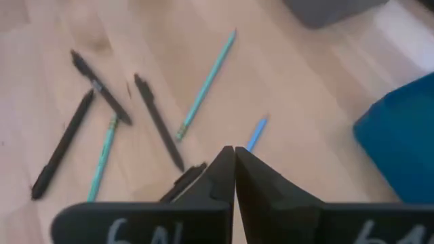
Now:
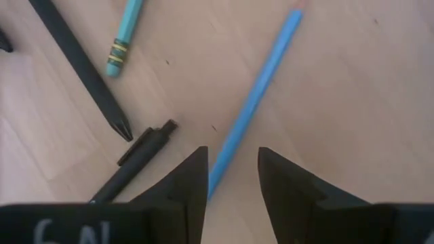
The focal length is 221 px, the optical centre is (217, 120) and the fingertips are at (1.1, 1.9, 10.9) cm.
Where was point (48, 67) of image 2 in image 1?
[146, 134]
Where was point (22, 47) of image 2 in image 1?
[135, 124]
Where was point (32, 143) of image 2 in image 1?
[127, 173]
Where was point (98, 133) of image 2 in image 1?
[165, 168]
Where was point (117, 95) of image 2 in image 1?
[179, 149]
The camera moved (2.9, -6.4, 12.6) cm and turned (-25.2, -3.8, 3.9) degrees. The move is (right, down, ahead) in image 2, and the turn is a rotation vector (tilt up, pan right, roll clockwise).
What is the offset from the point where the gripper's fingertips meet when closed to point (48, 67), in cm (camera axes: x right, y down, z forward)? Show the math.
Same point in image 1: (146, 134)
Lens distortion: small
Corrected for the turn = (146, 134) rotated by (25.2, 3.8, -3.9) degrees = (156, 38)
Disparity in x = 156 − 48 = 108 px
Pixels from centre = 156 − 217 = -61 px
Depth = (focal length × move right − pixels from centre × move ahead) ÷ disparity = (221 × 2.9 − (-61) × 12.6) ÷ 108 = (640.9 − (-768.6)) ÷ 108 = 1409.5 ÷ 108 = 13.1 cm
Right of the camera = (x − centre x) × depth ÷ focal length = (48 − 217) × 13.1 ÷ 221 = -10.0 cm
Down from the camera = (y − centre y) × depth ÷ focal length = (67 − 120) × 13.1 ÷ 221 = -3.1 cm
Offset = (right, down, depth) − fingertips = (-10.0, -3.1, 13.1) − (1.1, 1.9, 10.9) = (-11.1, -5.0, 2.2) cm
Between the fingers? no
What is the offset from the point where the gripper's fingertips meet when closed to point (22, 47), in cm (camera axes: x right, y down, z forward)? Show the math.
Same point in image 1: (135, 124)
Lens distortion: small
Corrected for the turn = (135, 124) rotated by (25.2, 3.8, -3.9) degrees = (142, 28)
Disparity in x = 142 − 22 = 120 px
Pixels from centre = 142 − 217 = -75 px
Depth = (focal length × move right − pixels from centre × move ahead) ÷ disparity = (221 × 2.9 − (-75) × 12.6) ÷ 120 = (640.9 − (-945)) ÷ 120 = 1585.9 ÷ 120 = 13.2 cm
Right of the camera ≈ -11.8 cm
Down from the camera ≈ -4.4 cm
Offset = (right, down, depth) − fingertips = (-11.8, -4.4, 13.2) − (1.1, 1.9, 10.9) = (-12.9, -6.3, 2.3) cm
Between the fingers? no
